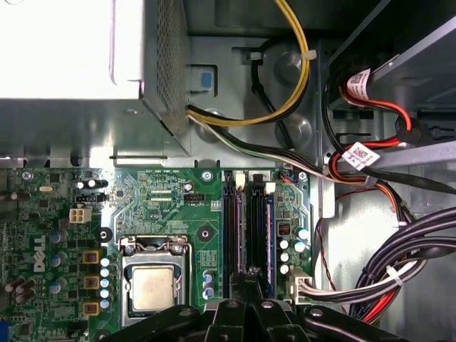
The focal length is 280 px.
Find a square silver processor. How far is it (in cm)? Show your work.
Pixel: (152, 293)
Edges: (131, 289), (174, 287)
Apparent size = sqrt((174 - 131)^2 + (289 - 287)^2) = 43 px
Actual size: about 3.1 cm
Distance = focal length * actual size / apparent size = 280 * 3.1 / 43 = 20.2 cm
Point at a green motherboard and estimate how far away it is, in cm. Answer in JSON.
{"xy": [105, 247], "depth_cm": 20.8}
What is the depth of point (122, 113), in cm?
8.7
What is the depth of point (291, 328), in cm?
8.2
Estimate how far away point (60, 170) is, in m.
0.21
